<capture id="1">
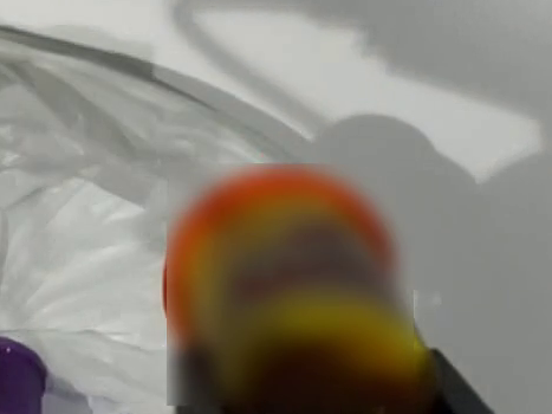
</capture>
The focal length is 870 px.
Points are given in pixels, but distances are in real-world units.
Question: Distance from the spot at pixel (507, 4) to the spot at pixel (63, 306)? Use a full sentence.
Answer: From the spot at pixel (63, 306) to the spot at pixel (507, 4) it is 0.202 m.

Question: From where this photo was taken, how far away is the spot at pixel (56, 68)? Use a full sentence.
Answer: The spot at pixel (56, 68) is at a depth of 0.267 m.

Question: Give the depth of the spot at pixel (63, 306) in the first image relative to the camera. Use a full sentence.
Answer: The spot at pixel (63, 306) in the first image lies at roughly 0.352 m from the camera.

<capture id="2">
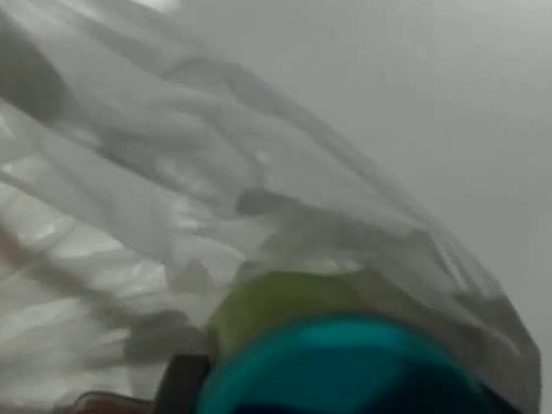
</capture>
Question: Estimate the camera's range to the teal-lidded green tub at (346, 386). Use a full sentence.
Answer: The range from the camera to the teal-lidded green tub at (346, 386) is 0.146 m.

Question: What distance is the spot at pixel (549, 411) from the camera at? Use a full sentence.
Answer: The spot at pixel (549, 411) appears at a camera distance of 0.245 m.

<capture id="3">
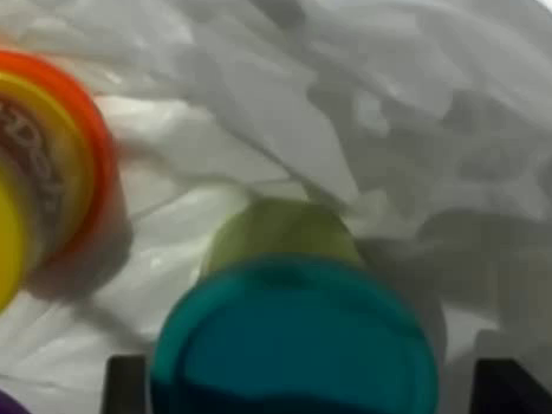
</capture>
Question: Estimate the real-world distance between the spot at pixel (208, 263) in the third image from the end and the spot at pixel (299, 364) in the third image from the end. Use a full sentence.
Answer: The distance of the spot at pixel (208, 263) in the third image from the end from the spot at pixel (299, 364) in the third image from the end is about 0.037 m.

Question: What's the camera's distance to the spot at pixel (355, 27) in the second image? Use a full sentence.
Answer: As far as I can tell, the spot at pixel (355, 27) in the second image is 0.200 m from the camera.

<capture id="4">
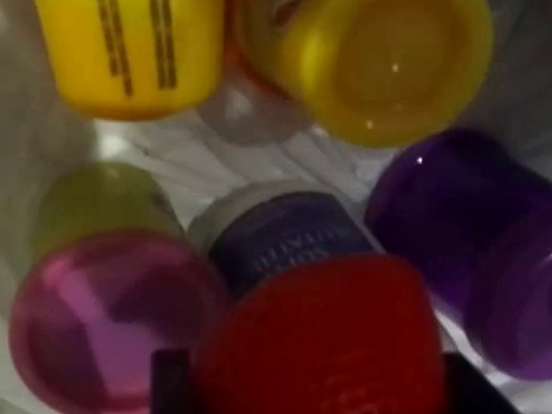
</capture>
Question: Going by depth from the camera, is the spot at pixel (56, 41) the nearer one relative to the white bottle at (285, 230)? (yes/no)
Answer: Yes.

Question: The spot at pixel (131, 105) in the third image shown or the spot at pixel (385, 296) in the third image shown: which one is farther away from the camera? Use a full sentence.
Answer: From the camera's viewpoint, the farther of the spot at pixel (131, 105) in the third image shown and the spot at pixel (385, 296) in the third image shown is the spot at pixel (131, 105) in the third image shown.

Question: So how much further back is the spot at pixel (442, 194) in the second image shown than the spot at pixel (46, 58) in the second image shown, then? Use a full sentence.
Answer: The front-to-back separation from the spot at pixel (46, 58) in the second image shown back to the spot at pixel (442, 194) in the second image shown is 0.072 m.

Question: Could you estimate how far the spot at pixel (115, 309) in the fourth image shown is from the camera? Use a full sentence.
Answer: The camera is separated from the spot at pixel (115, 309) in the fourth image shown by 0.187 m.

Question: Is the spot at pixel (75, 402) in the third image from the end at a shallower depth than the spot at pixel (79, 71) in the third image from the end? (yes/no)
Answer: No.

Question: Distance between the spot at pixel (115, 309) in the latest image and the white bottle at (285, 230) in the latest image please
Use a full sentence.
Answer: Between the spot at pixel (115, 309) in the latest image and the white bottle at (285, 230) in the latest image, the distance is 0.046 m.

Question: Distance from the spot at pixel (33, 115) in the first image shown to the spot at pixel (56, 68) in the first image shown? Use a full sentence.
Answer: From the spot at pixel (56, 68) in the first image shown to the spot at pixel (33, 115) in the first image shown it is 0.017 m.

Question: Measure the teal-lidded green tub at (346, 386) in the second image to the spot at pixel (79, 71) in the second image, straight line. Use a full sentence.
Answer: The real-world distance between the teal-lidded green tub at (346, 386) in the second image and the spot at pixel (79, 71) in the second image is approximately 0.070 m.

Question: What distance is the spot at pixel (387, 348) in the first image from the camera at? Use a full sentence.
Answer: The depth of the spot at pixel (387, 348) in the first image is 0.149 m.

